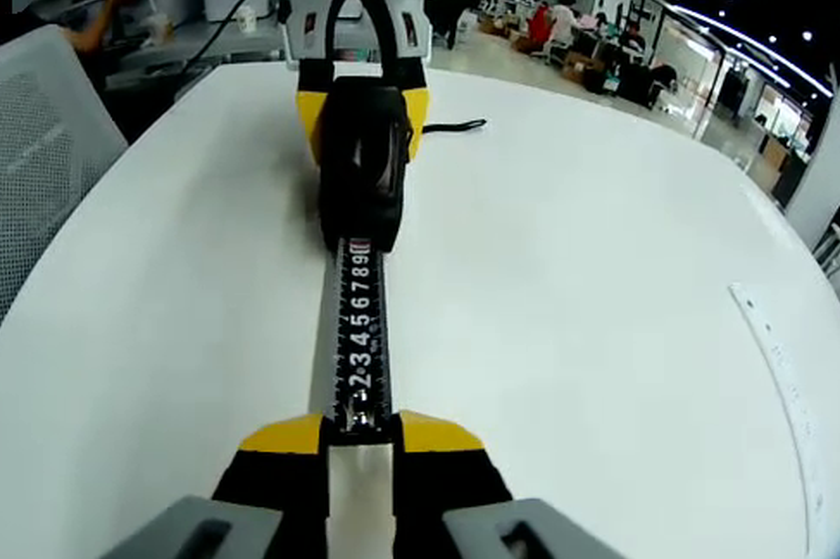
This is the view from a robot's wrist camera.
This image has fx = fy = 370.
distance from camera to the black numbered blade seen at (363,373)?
about 13.2 centimetres

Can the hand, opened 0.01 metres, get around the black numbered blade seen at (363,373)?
nope

